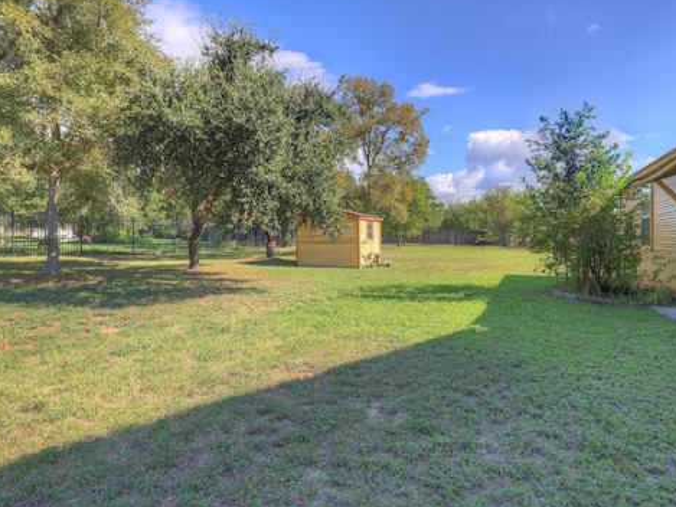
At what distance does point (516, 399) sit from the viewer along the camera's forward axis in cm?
322

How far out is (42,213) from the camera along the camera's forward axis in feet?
62.1

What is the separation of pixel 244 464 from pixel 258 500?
1.22ft

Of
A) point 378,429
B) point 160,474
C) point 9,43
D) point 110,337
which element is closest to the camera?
point 160,474

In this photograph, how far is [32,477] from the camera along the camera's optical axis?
2391 mm

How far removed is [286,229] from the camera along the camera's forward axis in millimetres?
8816

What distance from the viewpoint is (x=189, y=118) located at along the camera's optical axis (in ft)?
24.7

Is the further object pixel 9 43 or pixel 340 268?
pixel 340 268

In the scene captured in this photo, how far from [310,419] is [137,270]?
40.3 ft

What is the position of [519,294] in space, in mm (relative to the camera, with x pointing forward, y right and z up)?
(8591, 3927, -877)

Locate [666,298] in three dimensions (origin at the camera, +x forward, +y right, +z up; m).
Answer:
(7.37, 6.21, -0.85)

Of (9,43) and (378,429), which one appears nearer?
(378,429)

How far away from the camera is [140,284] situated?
10.2m

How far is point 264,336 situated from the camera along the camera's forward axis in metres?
5.42

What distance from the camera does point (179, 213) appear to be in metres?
15.6

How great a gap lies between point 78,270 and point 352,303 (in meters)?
9.62

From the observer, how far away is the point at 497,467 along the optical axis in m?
2.32

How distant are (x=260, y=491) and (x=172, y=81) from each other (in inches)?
329

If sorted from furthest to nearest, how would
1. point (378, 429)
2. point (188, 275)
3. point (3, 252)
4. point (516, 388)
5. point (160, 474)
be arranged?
point (3, 252), point (188, 275), point (516, 388), point (378, 429), point (160, 474)

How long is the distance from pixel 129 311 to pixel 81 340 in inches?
69.4

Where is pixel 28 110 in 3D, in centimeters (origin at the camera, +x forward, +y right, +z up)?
(833, -610, 285)

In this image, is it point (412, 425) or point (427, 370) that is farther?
point (427, 370)

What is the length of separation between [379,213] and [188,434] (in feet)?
83.3
